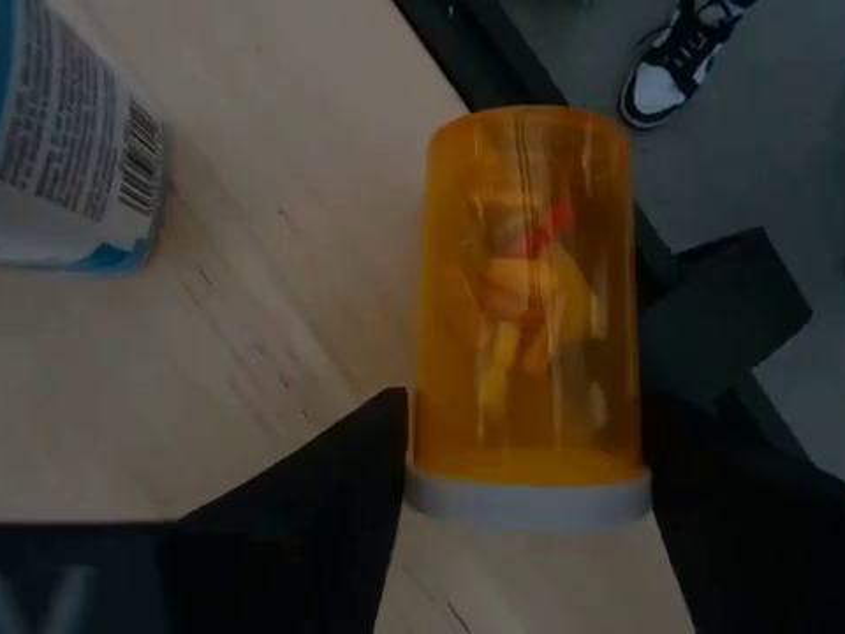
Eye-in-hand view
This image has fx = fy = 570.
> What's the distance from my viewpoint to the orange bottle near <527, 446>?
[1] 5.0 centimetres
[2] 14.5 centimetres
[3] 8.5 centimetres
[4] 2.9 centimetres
[3] 8.5 centimetres
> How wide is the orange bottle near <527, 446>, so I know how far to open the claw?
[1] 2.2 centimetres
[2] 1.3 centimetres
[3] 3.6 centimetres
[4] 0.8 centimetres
[3] 3.6 centimetres
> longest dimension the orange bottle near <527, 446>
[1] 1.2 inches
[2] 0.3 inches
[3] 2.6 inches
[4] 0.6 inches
[3] 2.6 inches
